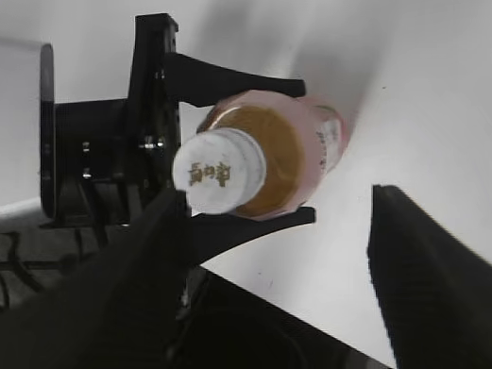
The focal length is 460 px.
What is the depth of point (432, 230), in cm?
9.4
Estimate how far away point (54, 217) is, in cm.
18.1
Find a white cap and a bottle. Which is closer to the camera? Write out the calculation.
White cap: pixel (219, 166), depth ≈ 16.0 cm
Bottle: pixel (265, 146), depth ≈ 19.2 cm
Depths: 16.0 < 19.2
Answer: white cap
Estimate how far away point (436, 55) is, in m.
0.35
